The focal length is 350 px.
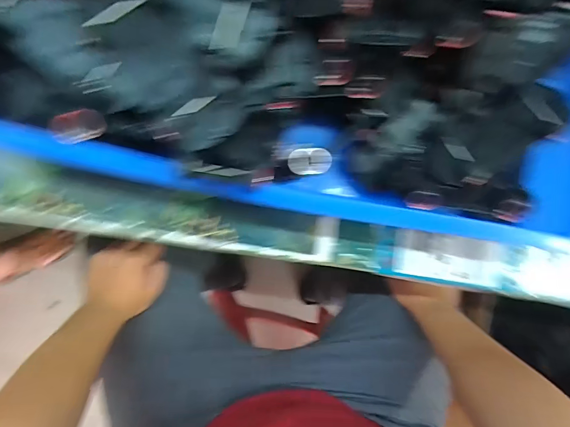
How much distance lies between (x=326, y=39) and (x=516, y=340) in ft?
2.54

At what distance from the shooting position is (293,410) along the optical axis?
1.258ft

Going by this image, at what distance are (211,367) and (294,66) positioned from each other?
1.192ft

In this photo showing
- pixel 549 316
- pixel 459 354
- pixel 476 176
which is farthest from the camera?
pixel 549 316

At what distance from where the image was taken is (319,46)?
0.834 feet

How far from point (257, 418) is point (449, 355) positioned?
23.9 centimetres

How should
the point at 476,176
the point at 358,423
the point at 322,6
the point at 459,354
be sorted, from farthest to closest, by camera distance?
the point at 459,354 > the point at 358,423 > the point at 476,176 > the point at 322,6

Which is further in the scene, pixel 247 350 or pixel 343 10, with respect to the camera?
pixel 247 350

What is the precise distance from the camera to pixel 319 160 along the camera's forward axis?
29.4cm

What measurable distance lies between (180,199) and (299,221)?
0.12m

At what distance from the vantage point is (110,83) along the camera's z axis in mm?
265

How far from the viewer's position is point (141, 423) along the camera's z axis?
1.391ft

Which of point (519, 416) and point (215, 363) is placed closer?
point (519, 416)

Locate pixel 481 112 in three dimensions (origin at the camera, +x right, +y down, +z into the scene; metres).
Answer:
(0.181, -0.093, 0.323)

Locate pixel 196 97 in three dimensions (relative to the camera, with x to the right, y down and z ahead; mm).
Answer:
(-62, -80, 243)

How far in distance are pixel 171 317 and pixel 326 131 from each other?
321 millimetres

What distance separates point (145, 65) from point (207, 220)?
0.484ft

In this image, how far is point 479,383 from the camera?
0.38 meters

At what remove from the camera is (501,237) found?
0.33 meters

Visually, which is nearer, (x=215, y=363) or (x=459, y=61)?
(x=459, y=61)

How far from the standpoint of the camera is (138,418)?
1.401 ft

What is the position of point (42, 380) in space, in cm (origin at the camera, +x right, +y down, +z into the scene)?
(-22.7, 15.6, 32.8)

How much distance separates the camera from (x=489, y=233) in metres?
0.33
